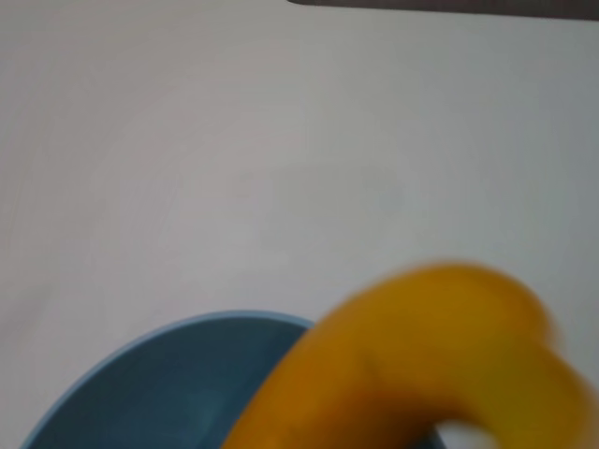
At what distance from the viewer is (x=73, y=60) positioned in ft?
1.657

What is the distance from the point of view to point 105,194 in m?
0.386

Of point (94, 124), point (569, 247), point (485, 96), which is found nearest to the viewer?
point (569, 247)

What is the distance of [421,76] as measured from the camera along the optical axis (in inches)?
15.70

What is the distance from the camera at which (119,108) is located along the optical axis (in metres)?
0.445

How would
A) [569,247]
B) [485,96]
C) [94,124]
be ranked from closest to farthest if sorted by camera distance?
[569,247] < [485,96] < [94,124]

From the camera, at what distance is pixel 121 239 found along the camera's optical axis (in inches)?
14.03

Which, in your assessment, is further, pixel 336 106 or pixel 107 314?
pixel 336 106

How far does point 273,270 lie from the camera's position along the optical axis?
31.9 cm

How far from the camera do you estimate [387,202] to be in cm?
33.4

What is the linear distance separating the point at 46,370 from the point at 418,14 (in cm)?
35.7

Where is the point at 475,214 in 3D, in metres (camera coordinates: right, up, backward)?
(0.095, 0.006, -0.316)

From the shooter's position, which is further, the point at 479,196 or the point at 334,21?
the point at 334,21

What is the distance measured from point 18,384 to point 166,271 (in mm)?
96

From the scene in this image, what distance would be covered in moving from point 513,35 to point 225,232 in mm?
248

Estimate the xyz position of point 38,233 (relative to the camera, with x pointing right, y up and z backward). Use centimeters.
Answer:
(-17.5, -0.5, -37.5)

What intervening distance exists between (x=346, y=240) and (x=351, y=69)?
0.516 feet

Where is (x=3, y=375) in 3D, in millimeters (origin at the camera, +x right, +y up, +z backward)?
(-164, -81, -310)

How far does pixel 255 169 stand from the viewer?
373mm

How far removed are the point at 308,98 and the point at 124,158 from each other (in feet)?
0.455

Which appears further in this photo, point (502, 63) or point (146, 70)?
point (146, 70)

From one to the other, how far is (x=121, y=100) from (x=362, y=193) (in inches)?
8.88

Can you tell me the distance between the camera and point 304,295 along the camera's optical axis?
0.304 meters
